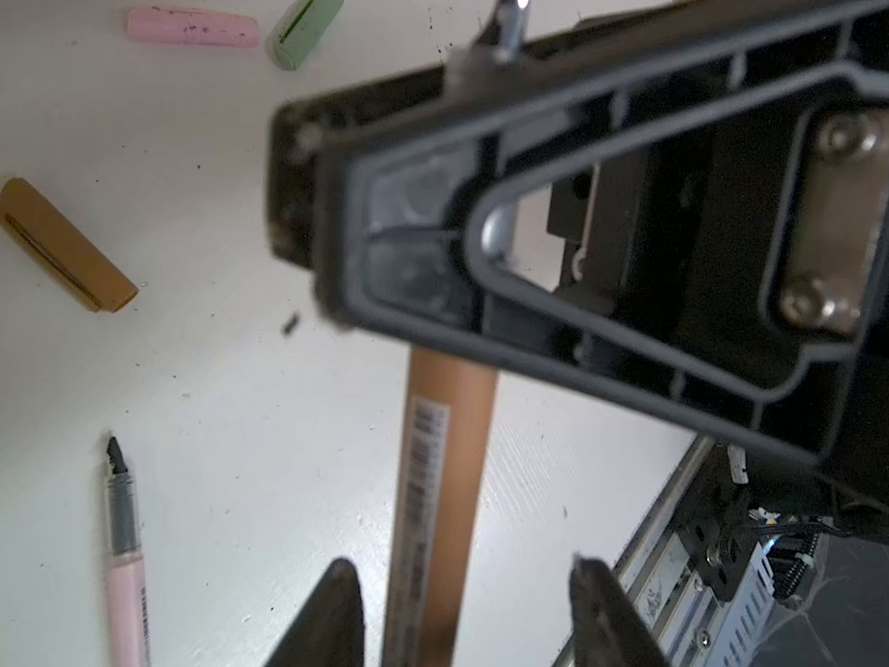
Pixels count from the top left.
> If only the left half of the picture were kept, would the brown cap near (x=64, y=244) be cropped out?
no
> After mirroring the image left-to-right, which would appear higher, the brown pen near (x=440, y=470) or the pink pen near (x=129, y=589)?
the brown pen
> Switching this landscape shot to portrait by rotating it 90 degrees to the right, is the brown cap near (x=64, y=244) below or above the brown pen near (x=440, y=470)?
above
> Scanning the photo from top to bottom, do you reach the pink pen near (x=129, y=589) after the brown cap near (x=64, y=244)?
yes
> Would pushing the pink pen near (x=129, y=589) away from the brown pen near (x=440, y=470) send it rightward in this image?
no
